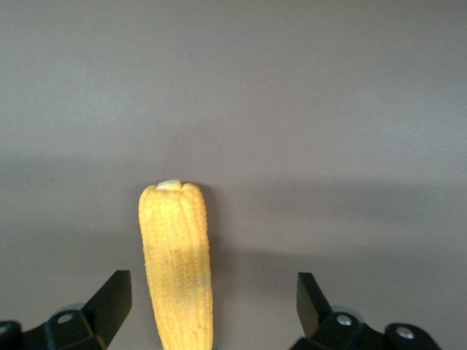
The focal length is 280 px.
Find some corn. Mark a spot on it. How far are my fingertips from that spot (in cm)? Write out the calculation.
Where the fingertips would meet: pixel (216, 278), depth ~ 16.4 cm
Corn: pixel (172, 209), depth ~ 19.8 cm
Ahead = object depth - fingertip depth = 19.8 - 16.4 = 3.4 cm
Right of the fingertips ~ -3.3 cm
Down from the fingertips ~ -3.6 cm
Total distance = sqrt(ahead**2 + right**2 + down**2) = sqrt(3.4**2 + (-3.3)**2 + (-3.6)**2) = 6.0 cm
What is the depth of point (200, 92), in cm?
23.3
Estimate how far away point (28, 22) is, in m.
0.23
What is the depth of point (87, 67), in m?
0.23
